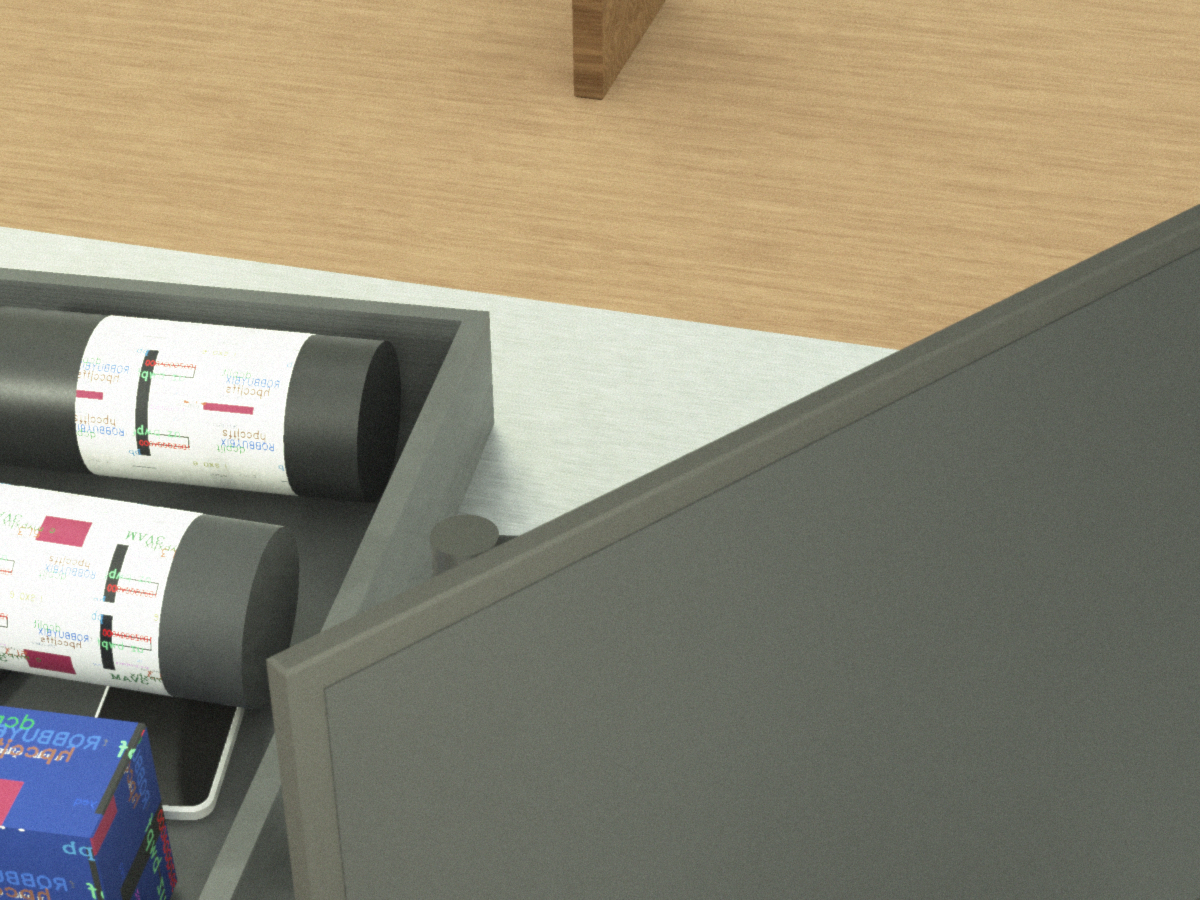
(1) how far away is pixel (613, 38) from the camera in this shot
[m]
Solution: 3.407
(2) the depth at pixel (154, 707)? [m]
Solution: 1.109
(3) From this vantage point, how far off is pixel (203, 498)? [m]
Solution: 1.264
